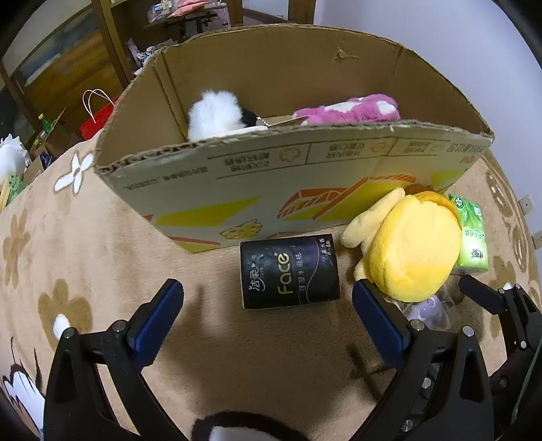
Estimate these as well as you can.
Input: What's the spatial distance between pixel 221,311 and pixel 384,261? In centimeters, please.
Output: ~11.3 centimeters.
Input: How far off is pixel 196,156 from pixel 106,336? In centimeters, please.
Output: ~7.6 centimeters.
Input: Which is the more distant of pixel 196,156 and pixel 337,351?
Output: Pixel 337,351.
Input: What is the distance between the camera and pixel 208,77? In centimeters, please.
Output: ~15.1 centimeters.
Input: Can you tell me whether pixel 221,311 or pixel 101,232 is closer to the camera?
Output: Pixel 221,311.
